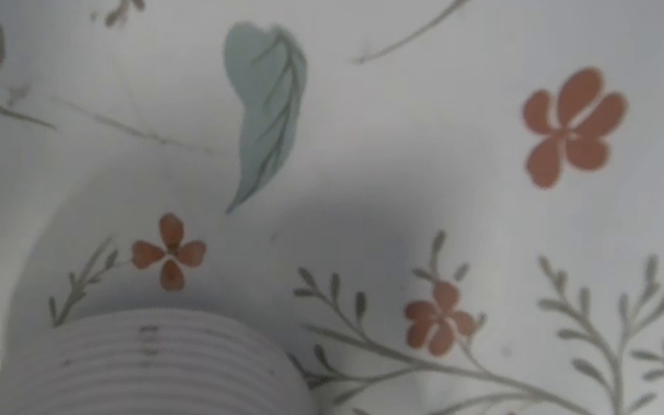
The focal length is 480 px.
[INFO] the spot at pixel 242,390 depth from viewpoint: 7.6 cm.
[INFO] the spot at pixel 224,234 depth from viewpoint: 8.1 cm.
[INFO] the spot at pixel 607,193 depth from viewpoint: 9.4 cm.
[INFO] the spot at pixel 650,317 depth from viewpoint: 10.1 cm.
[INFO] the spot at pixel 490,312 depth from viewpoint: 9.5 cm.
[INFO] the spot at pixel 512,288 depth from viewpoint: 9.5 cm.
